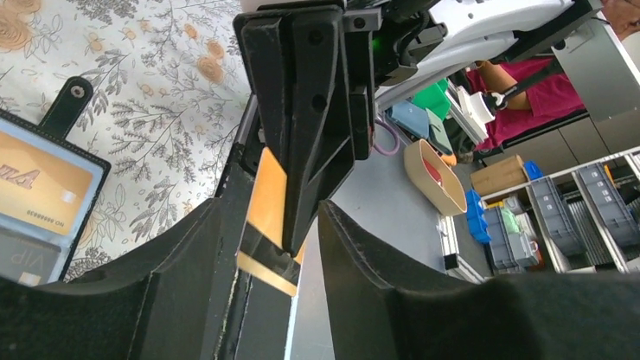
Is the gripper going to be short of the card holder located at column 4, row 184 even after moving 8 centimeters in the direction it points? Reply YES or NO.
NO

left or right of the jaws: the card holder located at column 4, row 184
Hmm, left.

